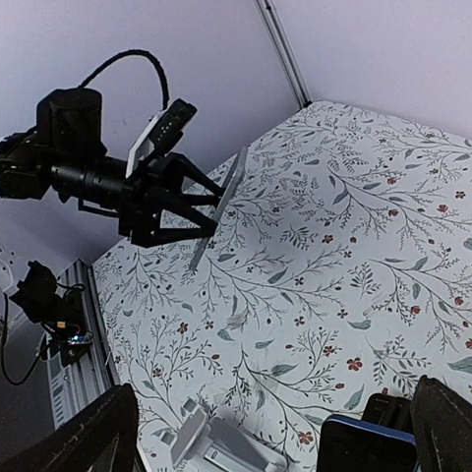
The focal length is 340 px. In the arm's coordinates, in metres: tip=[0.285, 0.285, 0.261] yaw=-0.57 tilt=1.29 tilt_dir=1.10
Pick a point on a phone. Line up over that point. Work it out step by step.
Phone: at (354, 444)
Where the gripper would land: (352, 461)
Gap right in the image ≈ 0.004 m
Gap up in the image ≈ 0.010 m
Image right, in the arm's axes = (cos(yaw), sin(yaw)) = (cos(-0.57), sin(-0.57)) = (0.842, -0.540)
Image up, in the arm's axes = (-sin(yaw), cos(yaw)) = (0.540, 0.842)
Move = gap right * image right + gap up * image up = 0.004 * (0.842, -0.540) + 0.010 * (0.540, 0.842) = (0.009, 0.006) m
Goal = tip + move = (0.285, 0.285) + (0.009, 0.006) = (0.294, 0.291) m
Length of the move = sqrt(0.009^2 + 0.006^2) = 0.011 m
Lined up already (within 0.02 m)? 0.011 < 0.02, so yes
